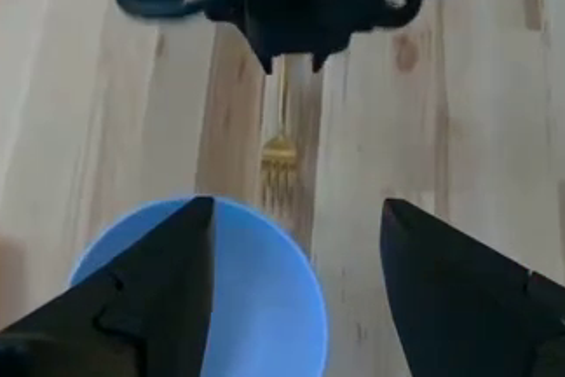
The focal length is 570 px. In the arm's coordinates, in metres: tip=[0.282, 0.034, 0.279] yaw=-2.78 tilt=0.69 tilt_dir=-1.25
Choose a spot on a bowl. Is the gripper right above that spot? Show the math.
Bowl: at (265, 339)
Where the gripper would land: (261, 301)
Gap right in the image ≈ 0.003 m
Gap up in the image ≈ -0.024 m
Image right, in the arm's axes = (cos(yaw), sin(yaw)) = (cos(-2.78), sin(-2.78)) = (-0.935, -0.354)
Image up, in the arm's axes = (-sin(yaw), cos(yaw)) = (0.354, -0.935)
Move = gap right × image right + gap up × image up = 0.003 × (-0.935, -0.354) + (-0.024) × (0.354, -0.935) = (-0.011, 0.021) m
Target = tip + move = (0.282, 0.034) + (-0.011, 0.021) = (0.271, 0.055) m
Distance to move = √((-0.011)² + 0.021²) = 0.024 m
Lined up (within 0.02 m)? 0.024 ≥ 0.02, so no
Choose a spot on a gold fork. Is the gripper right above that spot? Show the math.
Gold fork: at (278, 152)
Where the gripper would land: (261, 301)
Gap right in the image ≈ 0.014 m
Gap up in the image ≈ 0.107 m
Image right, in the arm's axes = (cos(yaw), sin(yaw)) = (cos(-2.78), sin(-2.78)) = (-0.935, -0.354)
Image up, in the arm's axes = (-sin(yaw), cos(yaw)) = (0.354, -0.935)
Move = gap right × image right + gap up × image up = 0.014 × (-0.935, -0.354) + 0.107 × (0.354, -0.935) = (0.025, -0.105) m
Target = tip + move = (0.282, 0.034) + (0.025, -0.105) = (0.307, -0.071) m
Distance to move = √(0.025² + (-0.105)²) = 0.108 m
Lined up (within 0.02 m)? 0.108 ≥ 0.02, so no
